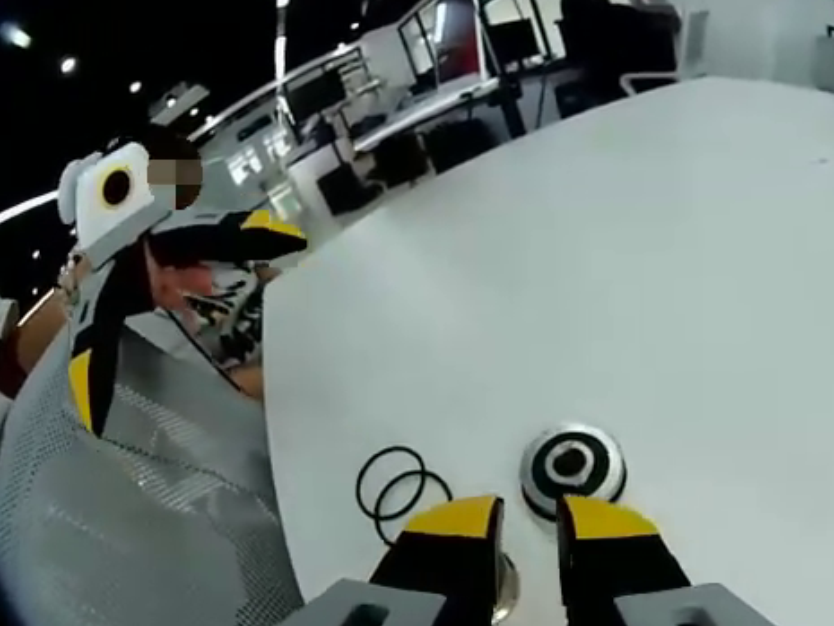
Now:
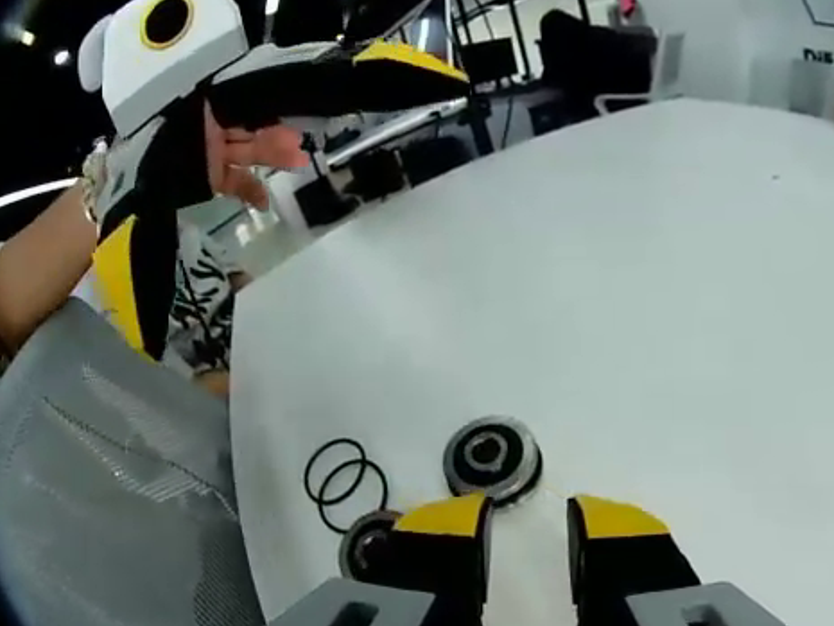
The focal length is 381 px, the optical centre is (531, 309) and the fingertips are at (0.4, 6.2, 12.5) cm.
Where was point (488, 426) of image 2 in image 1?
[568, 434]
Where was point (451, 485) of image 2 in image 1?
[527, 497]
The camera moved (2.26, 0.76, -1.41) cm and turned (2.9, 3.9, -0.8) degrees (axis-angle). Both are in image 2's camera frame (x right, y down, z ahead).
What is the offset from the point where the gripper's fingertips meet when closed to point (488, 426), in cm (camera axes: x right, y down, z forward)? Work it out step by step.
In image 1: (568, 434)
Lens distortion: small
Corrected for the turn = (568, 434) rotated by (-2.9, -3.9, 0.8) degrees = (540, 456)
Shift in x = 540 − 488 = 52 px
Pixels from centre = 540 − 531 = 9 px
Depth = (focal length × move right − pixels from centre × move ahead) ÷ shift = (381 × 2.26 − 9 × (-1.41)) ÷ 52 = (861.06 − (-12.69)) ÷ 52 = 873.75 ÷ 52 = 16.8 cm
Right of the camera ≈ -2.0 cm
Down from the camera ≈ 5.3 cm
Offset = (right, down, depth) − fingertips = (-2.0, 5.3, 16.8) − (0.4, 6.2, 12.5) = (-2.4, -0.9, 4.3) cm
Between the fingers? no
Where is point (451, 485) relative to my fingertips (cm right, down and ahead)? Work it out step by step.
In image 1: (527, 497)
Lens distortion: too large to triangulate
Depth ≈ 14.7 cm
Right of the camera ≈ -3.4 cm
Down from the camera ≈ 7.5 cm
Offset = (right, down, depth) − fingertips = (-3.4, 7.5, 14.7) − (0.4, 6.2, 12.5) = (-3.8, 1.3, 2.2) cm
Between the fingers? no
